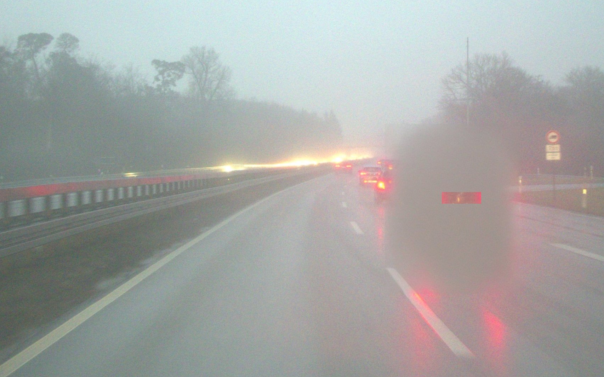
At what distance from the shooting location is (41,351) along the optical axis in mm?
9886

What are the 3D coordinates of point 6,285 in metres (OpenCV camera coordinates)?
(-3.67, 1.19, 15.05)

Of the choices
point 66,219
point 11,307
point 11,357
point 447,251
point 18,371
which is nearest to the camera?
point 18,371

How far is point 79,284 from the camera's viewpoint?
15.2m

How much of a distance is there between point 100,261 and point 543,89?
37.2 metres

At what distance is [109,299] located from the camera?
13544 mm

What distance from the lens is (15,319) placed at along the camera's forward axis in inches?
471

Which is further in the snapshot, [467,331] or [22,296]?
[22,296]

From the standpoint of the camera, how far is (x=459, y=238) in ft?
70.6

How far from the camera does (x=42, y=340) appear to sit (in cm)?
1074

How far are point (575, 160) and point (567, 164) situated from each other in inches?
15.3

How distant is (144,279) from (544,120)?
3830 cm

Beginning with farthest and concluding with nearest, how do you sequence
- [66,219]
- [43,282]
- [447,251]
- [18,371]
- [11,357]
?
1. [447,251]
2. [66,219]
3. [43,282]
4. [11,357]
5. [18,371]

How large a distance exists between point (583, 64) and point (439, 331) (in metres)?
42.1

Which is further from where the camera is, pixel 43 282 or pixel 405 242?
pixel 405 242

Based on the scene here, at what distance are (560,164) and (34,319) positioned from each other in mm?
42539

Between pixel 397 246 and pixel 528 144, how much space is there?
105ft

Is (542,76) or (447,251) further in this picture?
(542,76)

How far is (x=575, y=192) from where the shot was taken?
52071mm

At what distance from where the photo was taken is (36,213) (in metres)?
17.6

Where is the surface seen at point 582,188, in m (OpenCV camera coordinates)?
(12.04, 0.01, 52.03)

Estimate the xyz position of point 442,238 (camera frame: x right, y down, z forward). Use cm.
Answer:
(249, 89, 2150)

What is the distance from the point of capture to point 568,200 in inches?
2053
